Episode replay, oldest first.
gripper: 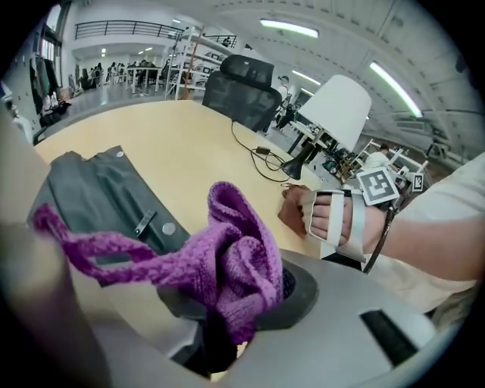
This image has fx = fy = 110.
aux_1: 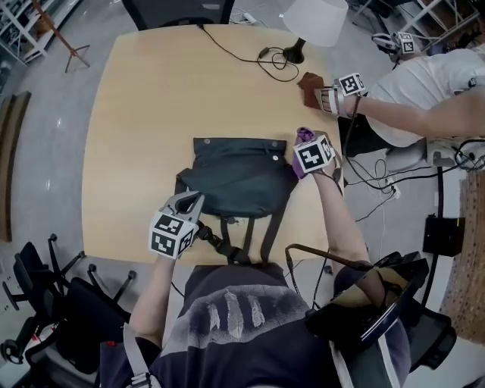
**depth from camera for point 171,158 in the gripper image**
0.249 metres

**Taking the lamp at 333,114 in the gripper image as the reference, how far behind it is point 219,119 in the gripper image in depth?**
0.324 metres

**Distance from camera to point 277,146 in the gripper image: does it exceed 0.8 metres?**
No

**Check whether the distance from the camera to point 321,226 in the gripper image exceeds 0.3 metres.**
No

